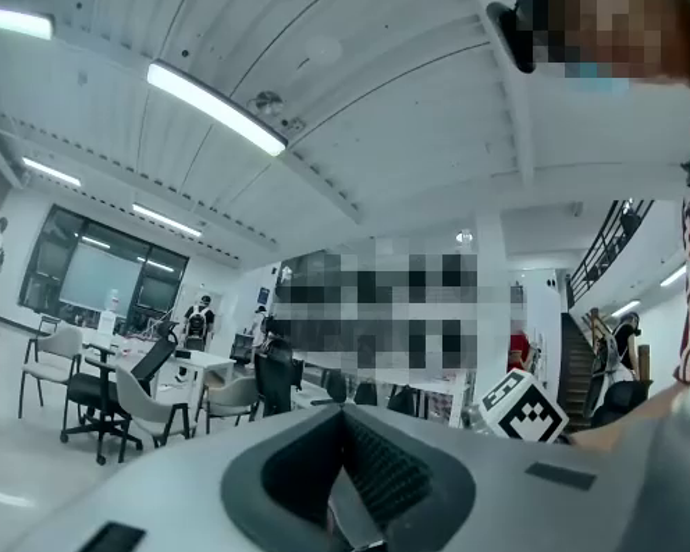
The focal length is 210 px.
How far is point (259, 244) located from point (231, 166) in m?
1.704

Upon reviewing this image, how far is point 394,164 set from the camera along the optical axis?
197.9 cm

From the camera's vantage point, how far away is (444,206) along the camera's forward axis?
7.268 feet

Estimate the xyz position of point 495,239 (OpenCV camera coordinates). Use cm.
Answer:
(131.2, -34.3, 162.8)

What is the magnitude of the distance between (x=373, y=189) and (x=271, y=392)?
89.69 inches

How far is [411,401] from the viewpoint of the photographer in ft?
3.511

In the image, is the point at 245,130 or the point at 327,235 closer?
the point at 245,130

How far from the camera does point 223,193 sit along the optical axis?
2656mm

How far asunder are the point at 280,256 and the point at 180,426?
3.465 m

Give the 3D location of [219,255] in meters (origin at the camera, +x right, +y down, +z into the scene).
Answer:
(-2.793, -0.520, 4.269)

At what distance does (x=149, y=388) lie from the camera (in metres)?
1.055

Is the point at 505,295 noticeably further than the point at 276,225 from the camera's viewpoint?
No

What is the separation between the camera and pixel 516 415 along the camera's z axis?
14.0 centimetres

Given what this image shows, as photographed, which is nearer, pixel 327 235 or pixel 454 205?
pixel 454 205

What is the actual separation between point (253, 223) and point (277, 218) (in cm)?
50.6

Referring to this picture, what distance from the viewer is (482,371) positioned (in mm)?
1268

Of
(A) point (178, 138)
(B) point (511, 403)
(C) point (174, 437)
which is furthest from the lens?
(A) point (178, 138)

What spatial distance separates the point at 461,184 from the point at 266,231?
3.035 metres

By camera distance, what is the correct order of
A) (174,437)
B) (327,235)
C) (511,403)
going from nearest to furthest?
1. (511,403)
2. (174,437)
3. (327,235)

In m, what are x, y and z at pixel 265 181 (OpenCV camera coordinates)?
(-0.963, -1.179, 2.405)

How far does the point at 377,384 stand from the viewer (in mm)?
1305

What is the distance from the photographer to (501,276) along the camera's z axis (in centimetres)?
150.0

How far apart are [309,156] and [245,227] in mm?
2050
